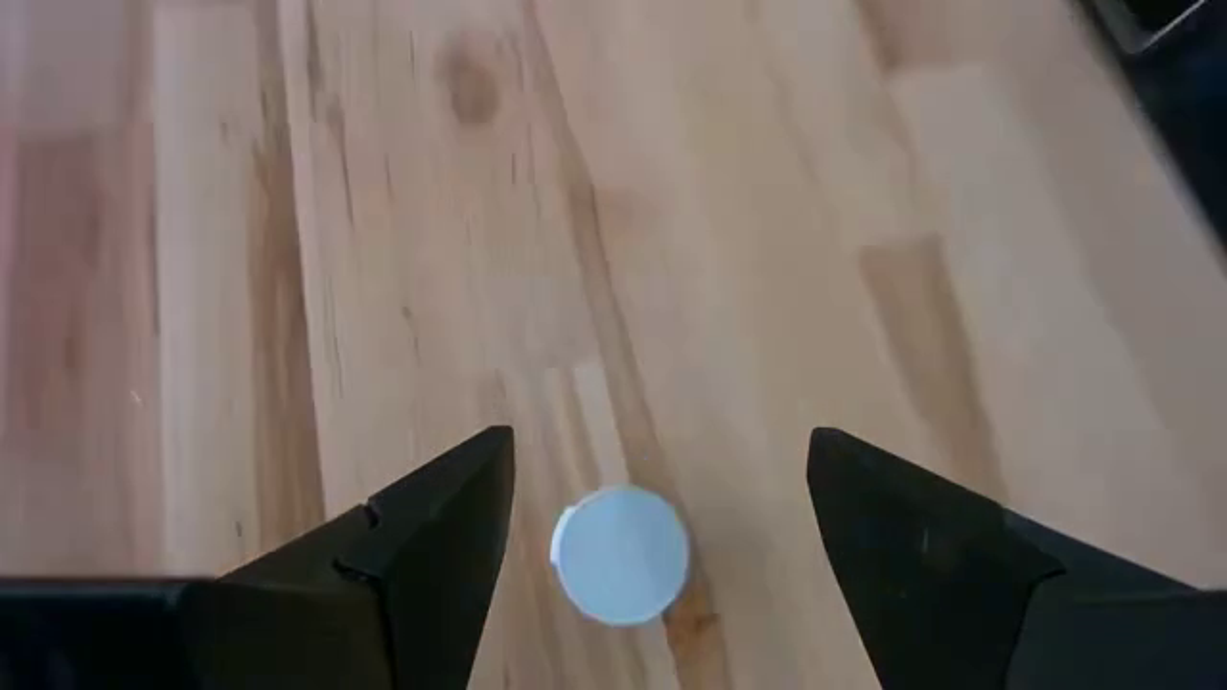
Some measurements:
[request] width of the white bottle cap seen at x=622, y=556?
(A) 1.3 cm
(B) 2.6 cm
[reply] (B)
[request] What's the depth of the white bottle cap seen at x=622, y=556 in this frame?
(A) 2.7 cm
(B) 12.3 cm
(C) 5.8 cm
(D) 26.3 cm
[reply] (B)
